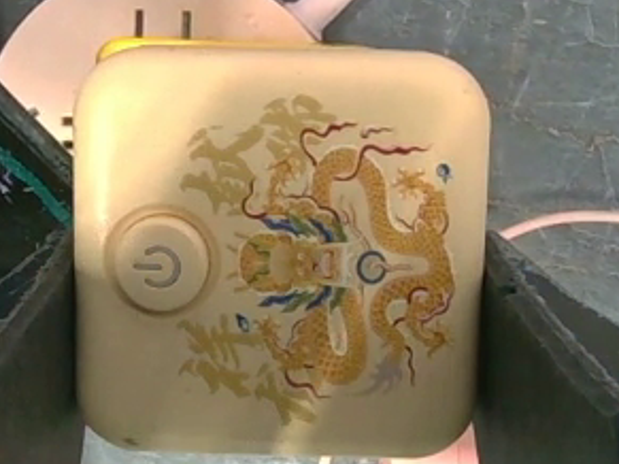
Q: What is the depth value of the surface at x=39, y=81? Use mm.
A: ~242 mm
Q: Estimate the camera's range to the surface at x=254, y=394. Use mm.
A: ~125 mm
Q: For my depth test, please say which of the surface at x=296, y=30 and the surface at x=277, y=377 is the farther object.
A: the surface at x=296, y=30
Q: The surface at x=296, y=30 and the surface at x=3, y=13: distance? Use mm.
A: ~93 mm
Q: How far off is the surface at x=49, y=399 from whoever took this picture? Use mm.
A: ~108 mm
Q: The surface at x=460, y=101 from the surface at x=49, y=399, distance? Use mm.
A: ~63 mm
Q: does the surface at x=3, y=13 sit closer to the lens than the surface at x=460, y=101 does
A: no
